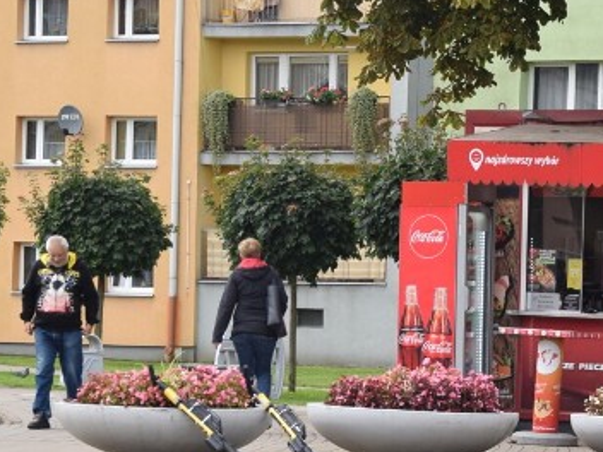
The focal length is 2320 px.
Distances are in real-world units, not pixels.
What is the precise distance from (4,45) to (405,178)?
18.2m

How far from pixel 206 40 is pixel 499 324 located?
94.6ft

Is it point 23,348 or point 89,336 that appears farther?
point 23,348

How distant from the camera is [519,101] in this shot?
46901mm

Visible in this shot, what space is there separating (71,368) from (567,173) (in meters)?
5.44

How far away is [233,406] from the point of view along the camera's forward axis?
17.3 meters

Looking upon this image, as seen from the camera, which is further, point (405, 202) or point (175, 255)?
point (175, 255)

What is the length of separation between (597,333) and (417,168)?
1436cm

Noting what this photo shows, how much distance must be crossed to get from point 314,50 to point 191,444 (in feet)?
116

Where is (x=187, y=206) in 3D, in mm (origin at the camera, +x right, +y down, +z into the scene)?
(-2586, -447, 52911)

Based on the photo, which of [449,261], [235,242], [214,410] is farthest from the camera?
[235,242]

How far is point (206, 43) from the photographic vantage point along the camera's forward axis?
53011 millimetres

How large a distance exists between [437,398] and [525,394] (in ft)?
23.4

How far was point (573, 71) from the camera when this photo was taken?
154ft

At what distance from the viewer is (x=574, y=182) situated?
2328 cm

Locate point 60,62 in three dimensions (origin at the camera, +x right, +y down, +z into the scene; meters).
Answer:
(-5.54, -3.77, 53.83)

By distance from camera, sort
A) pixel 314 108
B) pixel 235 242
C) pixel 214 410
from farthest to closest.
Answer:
pixel 314 108 → pixel 235 242 → pixel 214 410

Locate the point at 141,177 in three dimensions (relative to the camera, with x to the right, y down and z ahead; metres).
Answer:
(-3.22, -0.98, 46.88)

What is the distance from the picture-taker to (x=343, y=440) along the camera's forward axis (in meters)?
17.8

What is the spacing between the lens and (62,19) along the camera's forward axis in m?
54.2

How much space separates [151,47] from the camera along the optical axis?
53217 mm

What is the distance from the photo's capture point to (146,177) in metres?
48.6
